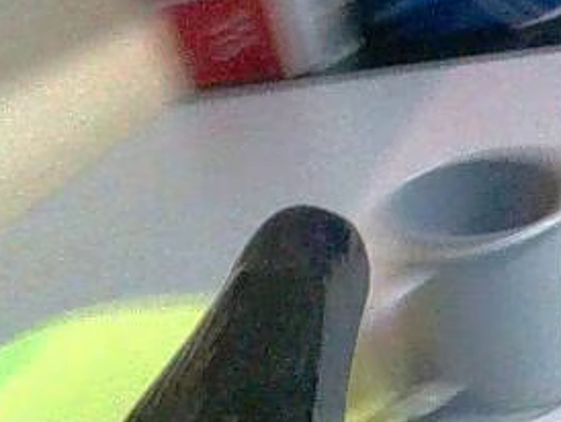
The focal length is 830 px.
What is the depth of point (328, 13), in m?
0.826
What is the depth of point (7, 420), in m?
0.352
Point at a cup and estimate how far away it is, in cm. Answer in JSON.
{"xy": [461, 269], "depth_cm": 27.8}
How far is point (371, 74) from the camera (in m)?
0.752
